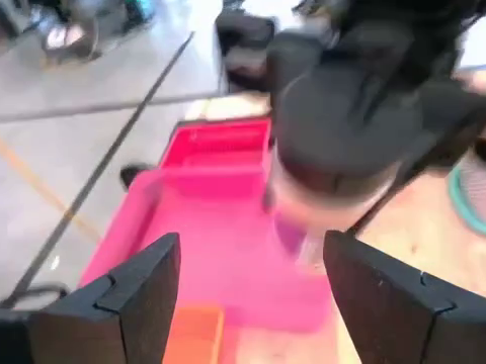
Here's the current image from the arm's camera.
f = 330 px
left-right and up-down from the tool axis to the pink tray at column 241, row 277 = 0.013 m right, 0.173 m down
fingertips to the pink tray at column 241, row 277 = 0.282 m
